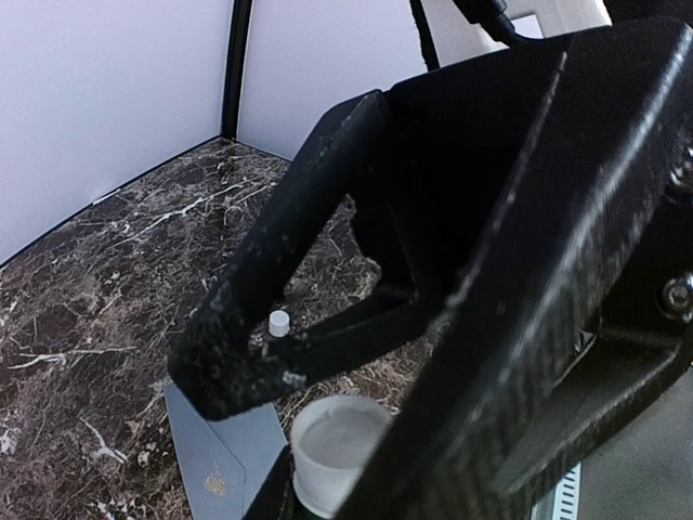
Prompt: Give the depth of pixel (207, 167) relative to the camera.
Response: The camera is 0.695 m from pixel (207, 167).

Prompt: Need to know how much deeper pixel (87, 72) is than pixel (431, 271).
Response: Depth difference is 0.342 m.

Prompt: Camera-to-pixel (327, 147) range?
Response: About 0.078 m.

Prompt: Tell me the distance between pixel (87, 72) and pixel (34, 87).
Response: Roughly 0.099 m in a straight line.

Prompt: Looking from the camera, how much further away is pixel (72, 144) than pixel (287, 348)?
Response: 0.404 m more distance.

